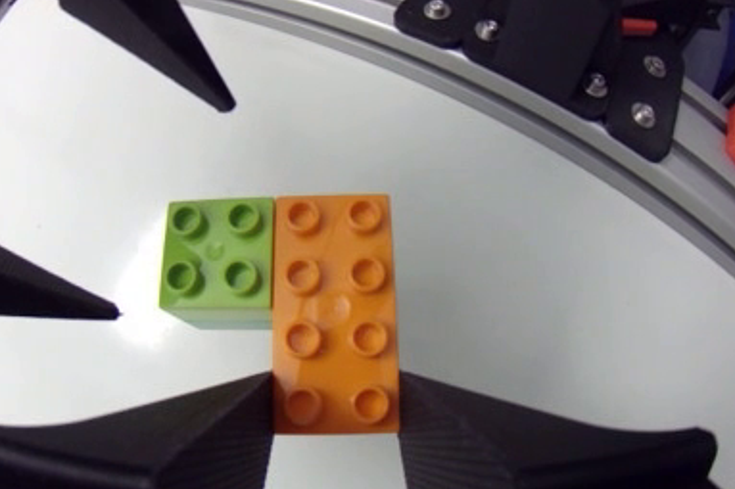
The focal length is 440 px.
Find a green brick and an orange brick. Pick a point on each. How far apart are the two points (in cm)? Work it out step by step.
Green brick: at (219, 231), depth ≈ 12.0 cm
Orange brick: at (334, 282), depth ≈ 11.4 cm
Gap across the image ≈ 3.5 cm
Depth gap = 12.0 - 11.4 = 0.6 cm
Total distance = √(gap across the image² + depth gap²) = √(3.5² + 0.6²) = 3.6 cm
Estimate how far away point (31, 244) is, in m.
0.26
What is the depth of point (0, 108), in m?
0.31
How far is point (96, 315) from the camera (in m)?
0.12
